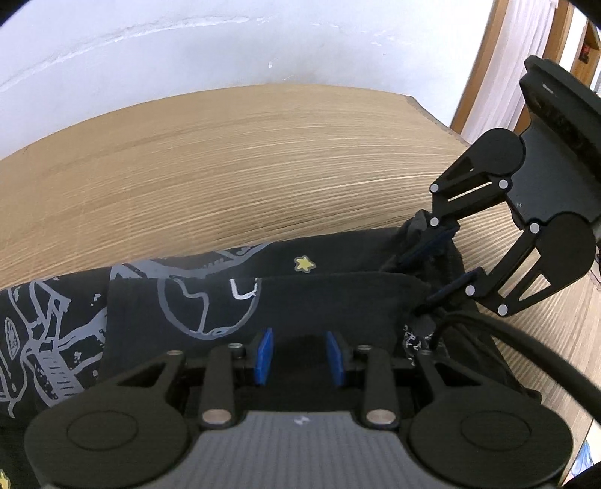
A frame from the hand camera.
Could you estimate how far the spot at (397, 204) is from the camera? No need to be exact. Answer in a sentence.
Seen from the camera, the spot at (397, 204) lies at a depth of 30 centimeters.

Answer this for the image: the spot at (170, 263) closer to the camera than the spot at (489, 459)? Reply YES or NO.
NO.

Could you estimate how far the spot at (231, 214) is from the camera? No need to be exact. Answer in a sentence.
The camera is separated from the spot at (231, 214) by 26 centimeters.

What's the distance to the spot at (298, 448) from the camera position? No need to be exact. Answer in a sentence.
From the lens, the spot at (298, 448) is about 5 centimeters away.

